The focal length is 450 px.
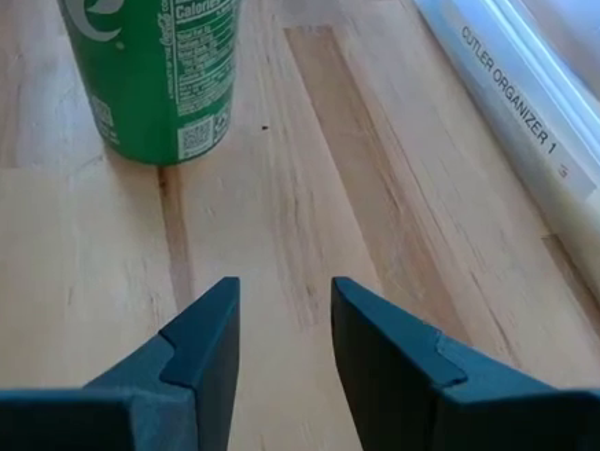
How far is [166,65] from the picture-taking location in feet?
0.483

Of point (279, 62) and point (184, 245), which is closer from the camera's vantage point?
point (184, 245)

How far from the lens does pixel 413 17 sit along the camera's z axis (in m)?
0.293

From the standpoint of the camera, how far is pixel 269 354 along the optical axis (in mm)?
173

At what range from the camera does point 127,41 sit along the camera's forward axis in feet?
0.447

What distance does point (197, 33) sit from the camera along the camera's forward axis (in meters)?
0.143

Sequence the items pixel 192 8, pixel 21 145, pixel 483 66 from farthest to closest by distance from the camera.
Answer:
pixel 483 66, pixel 21 145, pixel 192 8

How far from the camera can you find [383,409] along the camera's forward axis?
7.8 centimetres

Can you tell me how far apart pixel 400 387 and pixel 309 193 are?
148mm

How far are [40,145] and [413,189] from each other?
182mm

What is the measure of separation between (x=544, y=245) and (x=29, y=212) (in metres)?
0.237

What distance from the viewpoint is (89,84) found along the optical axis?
162mm

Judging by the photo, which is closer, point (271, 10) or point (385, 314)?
point (385, 314)

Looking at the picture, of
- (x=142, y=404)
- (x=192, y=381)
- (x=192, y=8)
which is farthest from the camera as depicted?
(x=192, y=8)

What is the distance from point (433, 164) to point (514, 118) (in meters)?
0.045

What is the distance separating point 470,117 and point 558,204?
67 millimetres

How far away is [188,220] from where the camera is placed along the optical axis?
7.63 inches

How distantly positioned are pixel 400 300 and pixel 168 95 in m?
0.126

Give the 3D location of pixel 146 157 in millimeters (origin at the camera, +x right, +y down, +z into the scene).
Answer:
(-69, -30, 191)

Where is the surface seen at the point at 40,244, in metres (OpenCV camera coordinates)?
(-0.109, 0.008, 0.175)

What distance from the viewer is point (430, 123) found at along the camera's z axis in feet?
0.820

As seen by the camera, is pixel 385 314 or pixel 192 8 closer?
pixel 385 314

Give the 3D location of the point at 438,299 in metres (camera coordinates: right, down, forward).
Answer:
(0.059, 0.032, 0.200)
